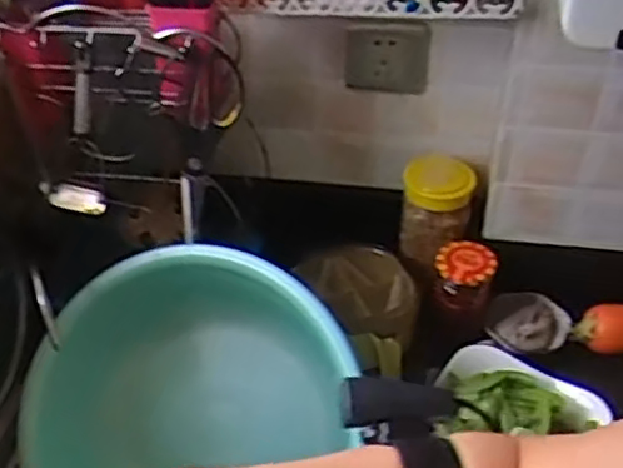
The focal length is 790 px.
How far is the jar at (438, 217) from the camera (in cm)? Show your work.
Opposite edges: (431, 153), (431, 267)
Actual size ≈ 13.7 cm
Size in the image = 267 - 153 = 114 px
Distance = focal length × actual size / size in the image = 790 × 13.7 / 114 = 94.9 cm
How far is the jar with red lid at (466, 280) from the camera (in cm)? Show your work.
Opposite edges: (466, 240), (466, 312)
Actual size ≈ 8.4 cm
Size in the image = 312 - 240 = 72 px
Distance = focal length × actual size / size in the image = 790 × 8.4 / 72 = 92.2 cm
